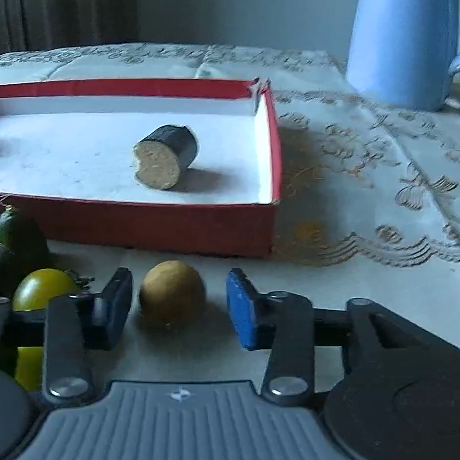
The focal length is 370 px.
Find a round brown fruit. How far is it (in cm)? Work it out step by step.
Position in the image: (173, 293)
Edge pixels: (171, 260), (173, 327)
Size in the image = sqrt((173 - 171)^2 + (327 - 260)^2) = 67 px
True size: about 2.9 cm
Depth = focal length * true size / size in the image = 370 * 2.9 / 67 = 16.0 cm
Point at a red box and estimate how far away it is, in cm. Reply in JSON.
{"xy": [63, 225], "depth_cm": 19.4}
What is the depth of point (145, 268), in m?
0.189
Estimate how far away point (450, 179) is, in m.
0.252
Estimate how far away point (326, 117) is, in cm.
35.2
